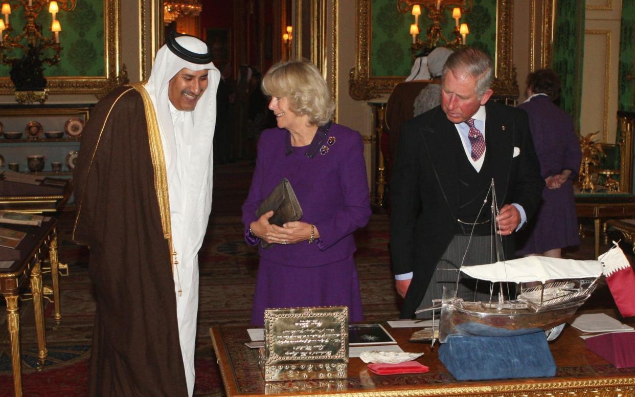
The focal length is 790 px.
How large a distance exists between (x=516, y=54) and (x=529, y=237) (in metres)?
6.16

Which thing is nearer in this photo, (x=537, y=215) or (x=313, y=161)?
(x=313, y=161)

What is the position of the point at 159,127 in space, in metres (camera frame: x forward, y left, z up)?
(3.08, 0.61, 0.27)

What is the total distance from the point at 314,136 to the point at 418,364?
1.20m

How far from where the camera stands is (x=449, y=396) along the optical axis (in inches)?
92.0

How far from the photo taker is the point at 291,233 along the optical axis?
319 centimetres

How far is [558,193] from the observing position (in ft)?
18.6

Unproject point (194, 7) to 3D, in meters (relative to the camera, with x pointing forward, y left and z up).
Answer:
(19.81, 3.07, 4.77)

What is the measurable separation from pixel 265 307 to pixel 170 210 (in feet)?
1.93

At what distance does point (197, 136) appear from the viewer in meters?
3.35

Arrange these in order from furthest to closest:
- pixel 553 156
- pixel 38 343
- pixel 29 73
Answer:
pixel 29 73
pixel 553 156
pixel 38 343

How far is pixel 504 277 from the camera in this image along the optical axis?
7.77 ft

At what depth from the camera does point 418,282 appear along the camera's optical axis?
10.4ft

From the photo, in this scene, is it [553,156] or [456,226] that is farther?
[553,156]

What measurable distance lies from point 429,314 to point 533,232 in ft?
9.08

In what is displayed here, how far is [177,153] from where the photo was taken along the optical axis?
10.7 ft

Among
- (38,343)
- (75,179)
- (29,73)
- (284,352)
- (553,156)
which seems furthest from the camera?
(29,73)

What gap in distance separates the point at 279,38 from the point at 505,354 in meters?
15.9

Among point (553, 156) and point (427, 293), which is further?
point (553, 156)

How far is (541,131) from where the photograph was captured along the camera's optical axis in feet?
18.3

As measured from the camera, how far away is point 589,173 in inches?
357

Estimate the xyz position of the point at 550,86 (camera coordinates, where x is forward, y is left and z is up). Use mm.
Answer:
(5648, -1657, 795)

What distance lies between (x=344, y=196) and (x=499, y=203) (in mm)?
633
